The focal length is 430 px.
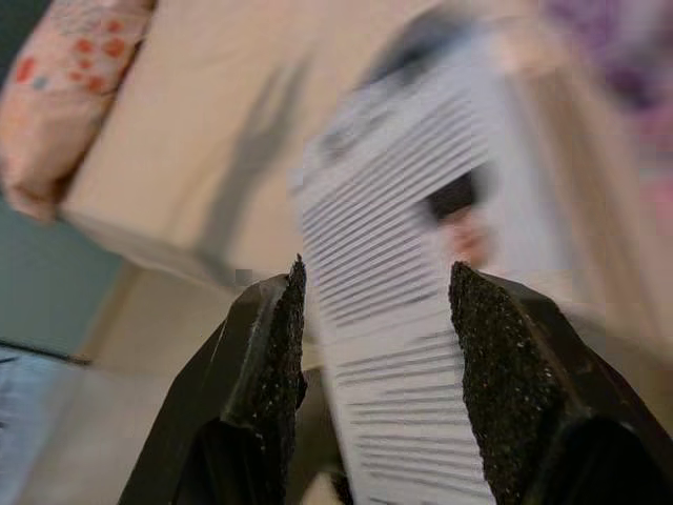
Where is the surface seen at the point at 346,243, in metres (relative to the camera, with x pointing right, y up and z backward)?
(0.005, 0.003, -0.196)

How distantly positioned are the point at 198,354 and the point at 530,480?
58mm

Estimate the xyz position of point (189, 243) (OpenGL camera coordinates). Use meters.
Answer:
(-0.136, 0.006, -0.399)

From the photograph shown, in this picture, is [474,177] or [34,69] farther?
[34,69]

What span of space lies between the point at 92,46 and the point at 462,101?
0.975 meters

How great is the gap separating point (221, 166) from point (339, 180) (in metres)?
0.240

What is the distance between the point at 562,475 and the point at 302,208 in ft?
0.604

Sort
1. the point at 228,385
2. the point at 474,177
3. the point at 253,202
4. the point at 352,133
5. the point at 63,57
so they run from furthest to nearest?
the point at 63,57 → the point at 253,202 → the point at 352,133 → the point at 474,177 → the point at 228,385

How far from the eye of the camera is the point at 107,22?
88.0 centimetres

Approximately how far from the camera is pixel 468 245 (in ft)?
0.463

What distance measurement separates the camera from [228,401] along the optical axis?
6.1 centimetres

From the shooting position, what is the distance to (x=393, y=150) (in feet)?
0.569

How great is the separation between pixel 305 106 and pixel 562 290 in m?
0.266

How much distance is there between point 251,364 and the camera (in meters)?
0.067

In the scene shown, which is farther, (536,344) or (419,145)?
(419,145)

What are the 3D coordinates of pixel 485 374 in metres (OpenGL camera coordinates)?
(0.030, -0.025, -0.086)

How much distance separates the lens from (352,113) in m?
0.195

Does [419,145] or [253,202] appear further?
[253,202]

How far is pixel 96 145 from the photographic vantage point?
869 mm

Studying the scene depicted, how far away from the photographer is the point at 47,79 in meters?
0.844

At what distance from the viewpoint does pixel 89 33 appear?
0.866 meters

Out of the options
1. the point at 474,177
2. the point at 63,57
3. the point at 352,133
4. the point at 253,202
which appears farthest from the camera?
the point at 63,57
